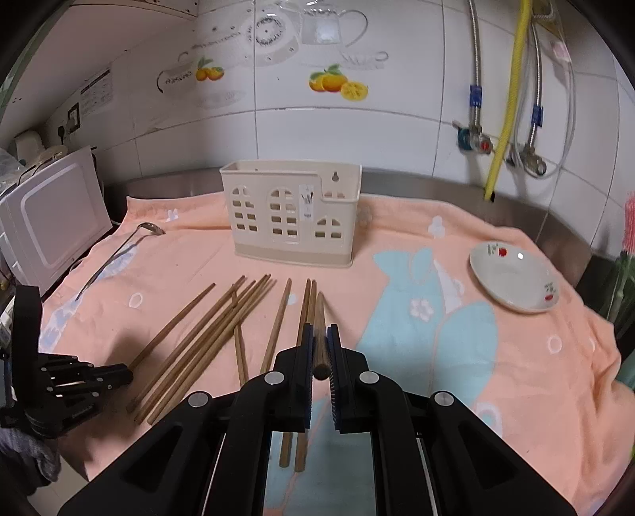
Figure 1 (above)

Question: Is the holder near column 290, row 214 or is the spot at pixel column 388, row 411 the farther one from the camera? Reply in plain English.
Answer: Looking at the holder near column 290, row 214 and the spot at pixel column 388, row 411, the one further back is the holder near column 290, row 214.

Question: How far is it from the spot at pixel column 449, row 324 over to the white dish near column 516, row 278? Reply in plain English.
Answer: The white dish near column 516, row 278 lies at a distance from the spot at pixel column 449, row 324 of about 199mm.

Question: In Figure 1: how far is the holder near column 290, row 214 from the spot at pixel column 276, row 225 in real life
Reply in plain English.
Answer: The segment joining the spot at pixel column 276, row 225 and the holder near column 290, row 214 has a length of 28mm.

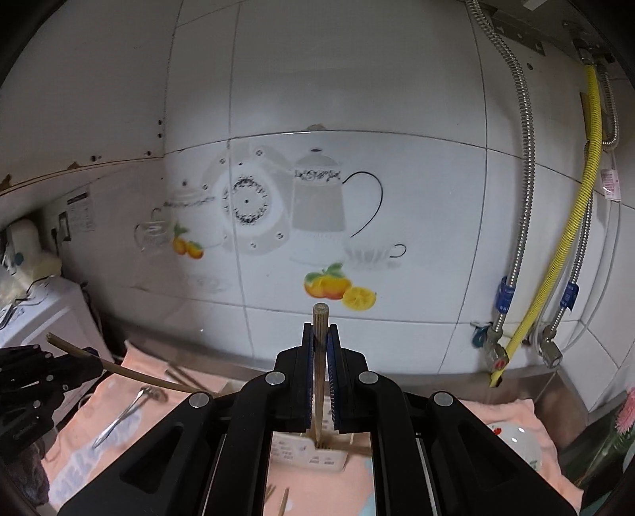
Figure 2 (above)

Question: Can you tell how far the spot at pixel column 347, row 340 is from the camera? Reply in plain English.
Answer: Judging by eye, the spot at pixel column 347, row 340 is 363mm from the camera.

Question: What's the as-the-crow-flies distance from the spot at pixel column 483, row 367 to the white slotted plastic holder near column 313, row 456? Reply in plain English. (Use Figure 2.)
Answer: The segment joining the spot at pixel column 483, row 367 and the white slotted plastic holder near column 313, row 456 has a length of 326mm.

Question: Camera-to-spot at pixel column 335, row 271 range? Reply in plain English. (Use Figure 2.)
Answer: The distance from the camera to the spot at pixel column 335, row 271 is 322mm.

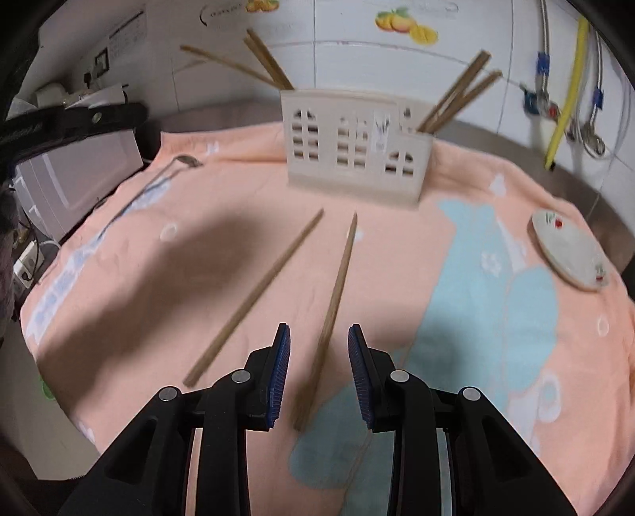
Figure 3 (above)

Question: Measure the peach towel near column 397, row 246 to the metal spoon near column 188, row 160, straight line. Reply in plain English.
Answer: Measured in 3D, the distance from the peach towel near column 397, row 246 to the metal spoon near column 188, row 160 is 404mm.

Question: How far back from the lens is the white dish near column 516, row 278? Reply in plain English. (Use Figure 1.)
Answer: Along the camera's viewing axis, the white dish near column 516, row 278 is 325mm out.

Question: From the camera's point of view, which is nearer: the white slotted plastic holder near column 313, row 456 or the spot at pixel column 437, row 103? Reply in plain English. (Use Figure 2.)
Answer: Between the white slotted plastic holder near column 313, row 456 and the spot at pixel column 437, row 103, the lens is nearest to the spot at pixel column 437, row 103.

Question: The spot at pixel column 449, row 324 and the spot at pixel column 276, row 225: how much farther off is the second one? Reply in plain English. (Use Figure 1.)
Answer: The camera's distance to the spot at pixel column 276, row 225 is greater than its distance to the spot at pixel column 449, row 324 by 63mm.

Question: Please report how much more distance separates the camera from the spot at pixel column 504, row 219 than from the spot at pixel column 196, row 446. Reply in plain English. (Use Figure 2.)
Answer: The range offset of the spot at pixel column 504, row 219 beyond the spot at pixel column 196, row 446 is 199mm.

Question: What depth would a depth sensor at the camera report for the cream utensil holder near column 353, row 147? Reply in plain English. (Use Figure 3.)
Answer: The distance between the lens and the cream utensil holder near column 353, row 147 is 267mm.

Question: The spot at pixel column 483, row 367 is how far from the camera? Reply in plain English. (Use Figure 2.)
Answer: The z-distance from the camera to the spot at pixel column 483, row 367 is 340mm.

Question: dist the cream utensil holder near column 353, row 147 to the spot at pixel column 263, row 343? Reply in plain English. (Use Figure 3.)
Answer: Straight-line distance, the cream utensil holder near column 353, row 147 to the spot at pixel column 263, row 343: 238mm.

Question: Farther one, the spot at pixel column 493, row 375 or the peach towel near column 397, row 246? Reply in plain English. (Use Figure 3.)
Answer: Comparing the peach towel near column 397, row 246 and the spot at pixel column 493, row 375, the more distant object is the peach towel near column 397, row 246.

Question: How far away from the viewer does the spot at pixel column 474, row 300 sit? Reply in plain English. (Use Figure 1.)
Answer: The distance between the lens and the spot at pixel column 474, row 300 is 304mm.

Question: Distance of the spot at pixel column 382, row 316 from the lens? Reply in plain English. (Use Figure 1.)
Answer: The camera's distance to the spot at pixel column 382, row 316 comes out to 288mm.

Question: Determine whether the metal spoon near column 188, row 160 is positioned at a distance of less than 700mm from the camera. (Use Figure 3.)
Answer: Yes

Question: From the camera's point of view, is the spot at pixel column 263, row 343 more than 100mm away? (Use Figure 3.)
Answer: Yes

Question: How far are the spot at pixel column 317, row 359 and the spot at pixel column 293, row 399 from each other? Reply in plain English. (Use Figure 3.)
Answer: distance from the spot at pixel column 317, row 359 to the spot at pixel column 293, row 399 is roughly 35mm

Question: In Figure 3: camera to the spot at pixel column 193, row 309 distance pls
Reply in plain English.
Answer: The spot at pixel column 193, row 309 appears at a camera distance of 202mm.

